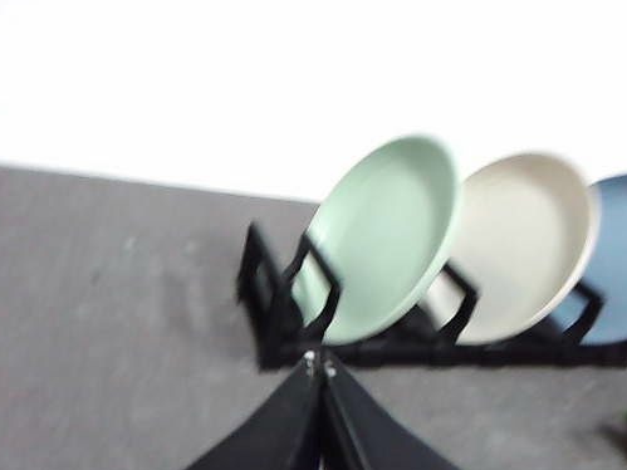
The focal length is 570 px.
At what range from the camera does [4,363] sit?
1.290 ft

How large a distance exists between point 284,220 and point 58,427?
0.451m

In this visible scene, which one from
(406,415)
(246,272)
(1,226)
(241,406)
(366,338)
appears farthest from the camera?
(1,226)

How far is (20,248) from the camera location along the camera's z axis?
544mm

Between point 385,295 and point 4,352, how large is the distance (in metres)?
0.287

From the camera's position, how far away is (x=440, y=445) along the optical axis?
16.26 inches

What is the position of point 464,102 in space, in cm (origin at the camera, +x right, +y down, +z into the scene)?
(22.2, -19.5, 84.8)

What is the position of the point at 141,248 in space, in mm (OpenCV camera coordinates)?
(-180, 14, 599)

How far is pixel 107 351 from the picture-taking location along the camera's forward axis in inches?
16.90

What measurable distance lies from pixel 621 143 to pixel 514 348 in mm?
590

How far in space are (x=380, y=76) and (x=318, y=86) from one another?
0.088 metres

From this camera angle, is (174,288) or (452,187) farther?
(174,288)

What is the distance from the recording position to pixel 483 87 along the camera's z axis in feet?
2.768

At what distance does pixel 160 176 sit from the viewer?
0.773 meters

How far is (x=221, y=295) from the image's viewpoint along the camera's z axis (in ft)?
1.784

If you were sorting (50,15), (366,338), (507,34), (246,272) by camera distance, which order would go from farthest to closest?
(507,34)
(50,15)
(246,272)
(366,338)

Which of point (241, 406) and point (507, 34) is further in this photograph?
point (507, 34)

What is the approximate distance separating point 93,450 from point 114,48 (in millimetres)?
503

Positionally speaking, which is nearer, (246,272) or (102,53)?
(246,272)

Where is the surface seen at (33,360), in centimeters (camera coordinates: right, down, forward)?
(-19.7, 8.8, 40.2)

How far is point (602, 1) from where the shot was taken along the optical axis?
816mm

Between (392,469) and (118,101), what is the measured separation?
71.2 centimetres

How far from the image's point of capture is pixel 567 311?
0.588 meters
